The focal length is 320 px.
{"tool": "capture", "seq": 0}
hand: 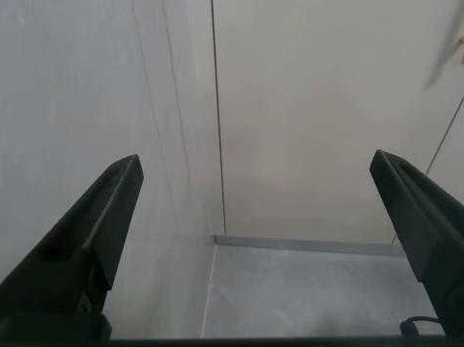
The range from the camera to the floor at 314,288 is 76.3 cm.
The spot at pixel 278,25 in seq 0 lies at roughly 43.0 cm from the camera.
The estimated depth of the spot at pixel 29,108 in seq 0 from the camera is 15.1 cm.
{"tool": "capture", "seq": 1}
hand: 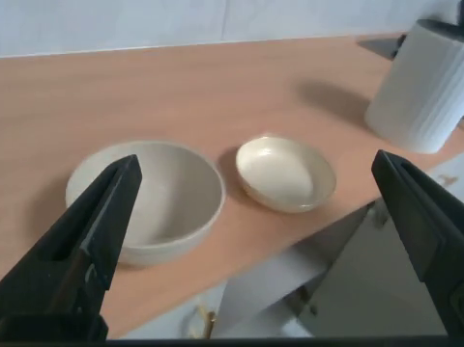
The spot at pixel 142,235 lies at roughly 32.8 cm from the camera.
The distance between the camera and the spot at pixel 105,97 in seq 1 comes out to 54.1 cm.
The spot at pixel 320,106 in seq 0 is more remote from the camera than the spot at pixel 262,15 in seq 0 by 7.7 cm.
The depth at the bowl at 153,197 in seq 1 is 36.7 cm.
